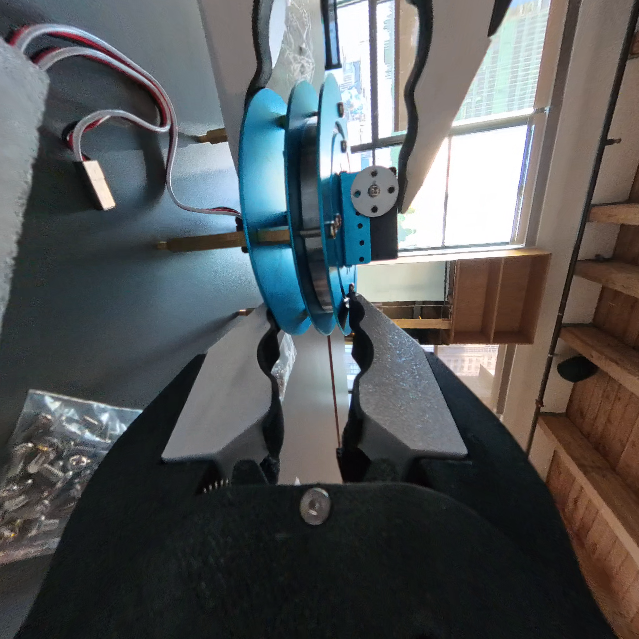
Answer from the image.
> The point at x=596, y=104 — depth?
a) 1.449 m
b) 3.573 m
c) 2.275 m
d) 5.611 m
c) 2.275 m
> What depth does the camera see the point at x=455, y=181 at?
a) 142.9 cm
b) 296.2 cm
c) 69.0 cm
b) 296.2 cm
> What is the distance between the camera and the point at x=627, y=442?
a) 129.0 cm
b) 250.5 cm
b) 250.5 cm
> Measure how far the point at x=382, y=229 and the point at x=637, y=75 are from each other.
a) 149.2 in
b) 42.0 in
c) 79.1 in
a) 149.2 in
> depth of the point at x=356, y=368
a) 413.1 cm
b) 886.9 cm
a) 413.1 cm
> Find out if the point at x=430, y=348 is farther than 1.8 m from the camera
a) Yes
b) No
a) Yes
